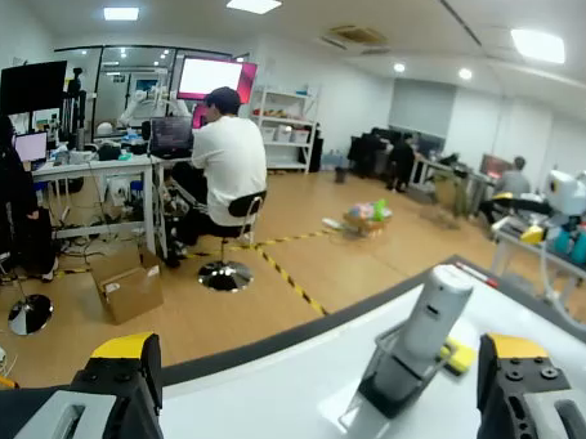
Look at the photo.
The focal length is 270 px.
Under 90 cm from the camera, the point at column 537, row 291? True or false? false
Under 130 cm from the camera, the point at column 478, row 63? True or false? false
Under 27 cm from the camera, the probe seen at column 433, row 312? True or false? true
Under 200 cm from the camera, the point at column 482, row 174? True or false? false
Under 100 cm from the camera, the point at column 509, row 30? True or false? false
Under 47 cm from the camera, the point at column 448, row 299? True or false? true
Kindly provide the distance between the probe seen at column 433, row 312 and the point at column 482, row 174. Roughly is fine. It comes to 479 cm.
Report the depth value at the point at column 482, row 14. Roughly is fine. About 164 cm.
